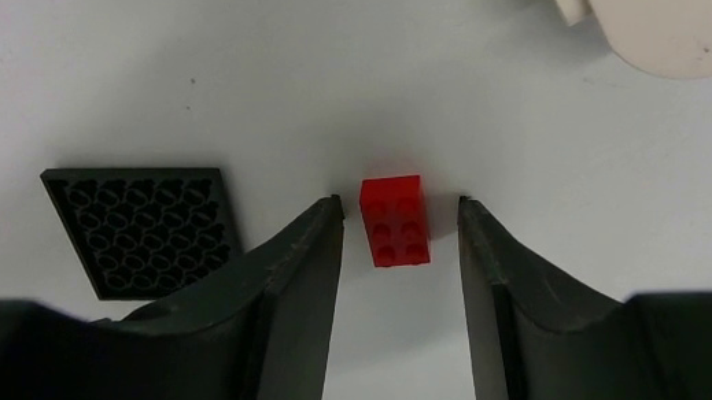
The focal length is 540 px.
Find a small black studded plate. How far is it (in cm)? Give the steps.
Location: (150, 230)
Edges: (69, 234), (238, 234)
Size in pixels = 238 − 69 = 169 px
True size ≈ 4.9 cm
Depth = focal length × true size ÷ size in pixels = 540 × 4.9 ÷ 169 = 15.7 cm
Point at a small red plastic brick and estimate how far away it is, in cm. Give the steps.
Location: (391, 200)
Edges: (365, 225), (426, 218)
Size in pixels = √((426 − 365)² + (225 − 218)²) = 61 px
True size ≈ 1.6 cm
Depth = focal length × true size ÷ size in pixels = 540 × 1.6 ÷ 61 = 14.2 cm
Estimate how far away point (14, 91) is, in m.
0.134
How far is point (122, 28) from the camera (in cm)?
12.4
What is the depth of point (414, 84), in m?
0.130
